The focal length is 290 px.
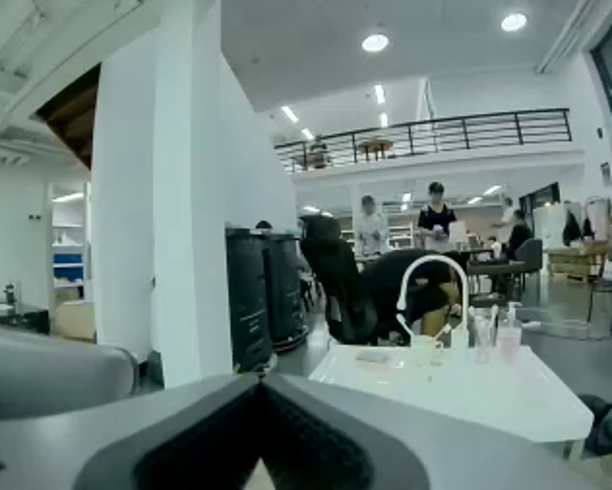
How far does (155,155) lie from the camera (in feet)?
3.68

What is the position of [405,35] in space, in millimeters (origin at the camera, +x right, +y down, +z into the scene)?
(2204, -4334, 5265)

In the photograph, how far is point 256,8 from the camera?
4.46 metres

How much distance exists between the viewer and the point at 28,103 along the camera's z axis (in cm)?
179.9

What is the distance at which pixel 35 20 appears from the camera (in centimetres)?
119.3

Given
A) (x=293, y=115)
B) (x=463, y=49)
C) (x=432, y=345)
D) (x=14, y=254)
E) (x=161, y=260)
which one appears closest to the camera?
(x=432, y=345)

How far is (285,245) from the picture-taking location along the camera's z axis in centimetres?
252.0

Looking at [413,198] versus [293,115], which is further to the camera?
[293,115]

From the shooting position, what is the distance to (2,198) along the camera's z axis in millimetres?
2645

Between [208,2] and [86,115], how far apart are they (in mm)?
2040

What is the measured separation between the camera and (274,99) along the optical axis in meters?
6.85

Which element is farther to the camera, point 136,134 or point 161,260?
point 136,134

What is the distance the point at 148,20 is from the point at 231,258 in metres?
1.59

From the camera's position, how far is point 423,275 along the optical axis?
5.848 feet

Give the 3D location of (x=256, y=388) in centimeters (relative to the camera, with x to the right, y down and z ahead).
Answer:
(-1.7, 5.3, 10.0)

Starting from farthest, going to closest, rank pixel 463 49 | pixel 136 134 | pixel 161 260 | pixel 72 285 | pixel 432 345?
pixel 463 49, pixel 72 285, pixel 136 134, pixel 161 260, pixel 432 345

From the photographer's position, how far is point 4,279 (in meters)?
2.66

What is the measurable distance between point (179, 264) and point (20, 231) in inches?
151.78

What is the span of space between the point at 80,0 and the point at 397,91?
676.8 centimetres

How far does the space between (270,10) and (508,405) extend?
6.26 metres

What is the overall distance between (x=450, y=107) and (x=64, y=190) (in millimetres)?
7761

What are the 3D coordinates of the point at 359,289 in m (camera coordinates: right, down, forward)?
(0.314, 0.261, 1.710)

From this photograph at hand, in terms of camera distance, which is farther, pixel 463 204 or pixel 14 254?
pixel 463 204
